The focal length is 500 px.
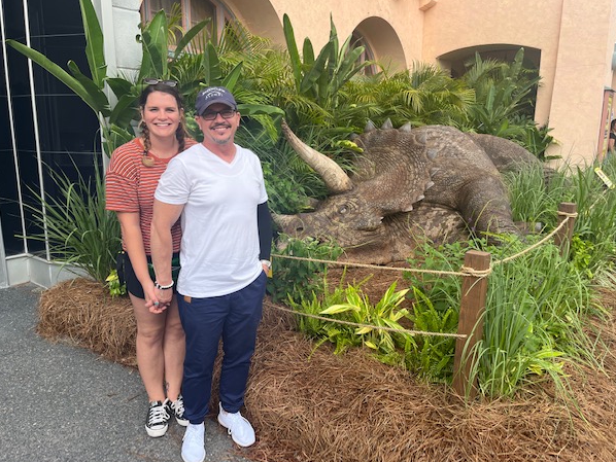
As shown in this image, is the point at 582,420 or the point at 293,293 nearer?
the point at 582,420

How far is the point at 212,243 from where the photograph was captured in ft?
6.54

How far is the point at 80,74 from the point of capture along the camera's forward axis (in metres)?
3.47

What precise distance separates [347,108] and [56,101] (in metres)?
2.82

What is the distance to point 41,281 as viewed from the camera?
4.41m

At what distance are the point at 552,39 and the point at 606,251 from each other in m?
6.96

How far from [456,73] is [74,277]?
11307mm

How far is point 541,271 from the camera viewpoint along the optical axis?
2.88 metres

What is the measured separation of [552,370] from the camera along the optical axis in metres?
2.27

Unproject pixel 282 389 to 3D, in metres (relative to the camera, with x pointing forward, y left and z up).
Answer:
(2.46, 0.12, -0.78)

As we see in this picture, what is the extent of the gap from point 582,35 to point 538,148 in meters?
2.16

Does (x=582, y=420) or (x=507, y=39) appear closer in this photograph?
(x=582, y=420)

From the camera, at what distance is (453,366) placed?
2.33 metres

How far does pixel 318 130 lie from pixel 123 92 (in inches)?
80.0

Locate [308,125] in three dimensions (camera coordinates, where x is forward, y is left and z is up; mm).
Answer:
(4935, -5, 1057)

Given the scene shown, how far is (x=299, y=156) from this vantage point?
4227 millimetres

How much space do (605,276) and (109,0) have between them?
4.37 m

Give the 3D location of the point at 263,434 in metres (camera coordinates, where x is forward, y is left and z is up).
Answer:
(2.40, 0.21, -0.98)

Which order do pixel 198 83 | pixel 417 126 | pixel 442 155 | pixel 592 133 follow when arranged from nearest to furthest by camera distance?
pixel 198 83 → pixel 442 155 → pixel 417 126 → pixel 592 133

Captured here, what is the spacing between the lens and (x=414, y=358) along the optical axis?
2534 millimetres

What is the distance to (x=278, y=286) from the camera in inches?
115

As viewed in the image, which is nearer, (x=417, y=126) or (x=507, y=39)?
(x=417, y=126)

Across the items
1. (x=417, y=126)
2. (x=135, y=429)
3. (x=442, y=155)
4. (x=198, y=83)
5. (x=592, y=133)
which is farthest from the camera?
(x=592, y=133)
